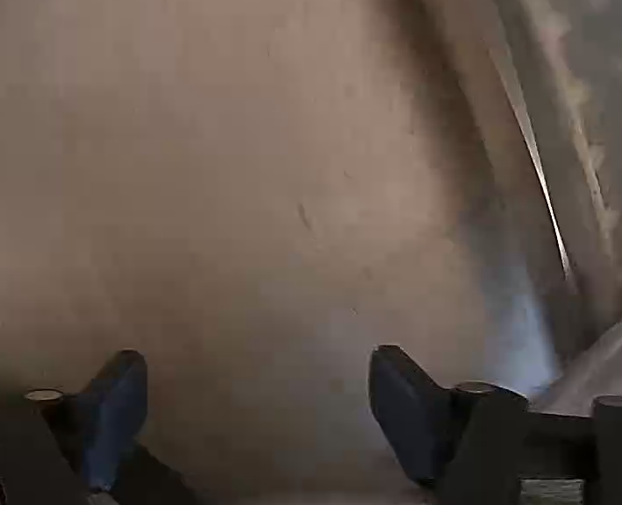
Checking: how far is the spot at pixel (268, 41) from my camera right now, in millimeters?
186 mm or so.

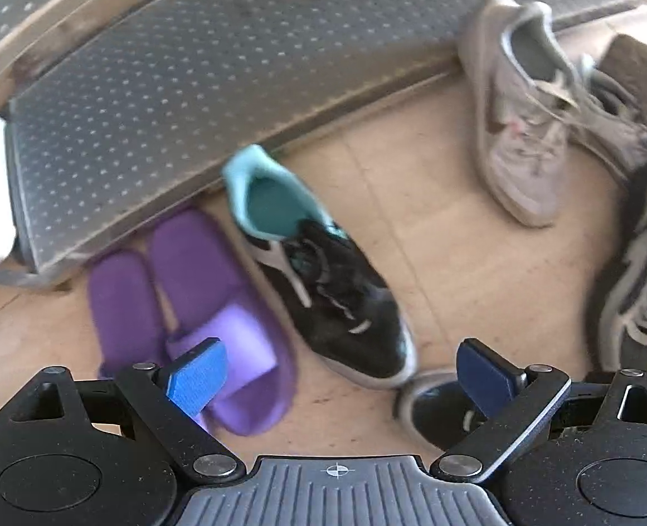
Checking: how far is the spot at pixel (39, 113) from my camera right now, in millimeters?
434 mm or so.

